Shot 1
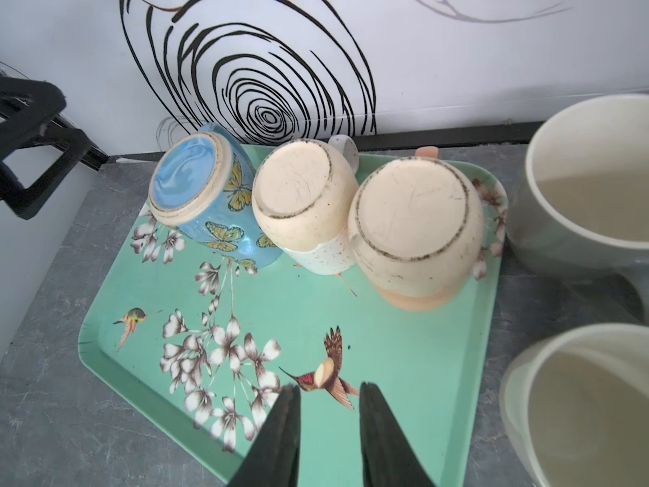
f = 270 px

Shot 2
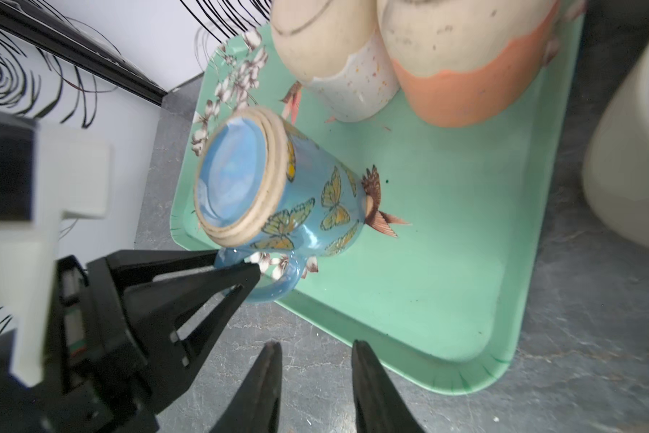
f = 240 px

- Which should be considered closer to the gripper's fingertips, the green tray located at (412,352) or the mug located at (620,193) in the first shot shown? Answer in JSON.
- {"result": "green tray"}
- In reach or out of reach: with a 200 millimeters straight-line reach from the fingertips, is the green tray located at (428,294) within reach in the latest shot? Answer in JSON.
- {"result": true}
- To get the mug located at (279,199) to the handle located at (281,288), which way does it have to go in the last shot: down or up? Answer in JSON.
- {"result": "down"}
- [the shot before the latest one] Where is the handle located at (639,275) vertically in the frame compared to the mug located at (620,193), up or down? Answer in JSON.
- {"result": "down"}
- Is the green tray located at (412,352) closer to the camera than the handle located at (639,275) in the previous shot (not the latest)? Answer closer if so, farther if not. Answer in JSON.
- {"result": "farther"}
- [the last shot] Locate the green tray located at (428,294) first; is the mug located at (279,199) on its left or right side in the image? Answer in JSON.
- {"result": "left"}
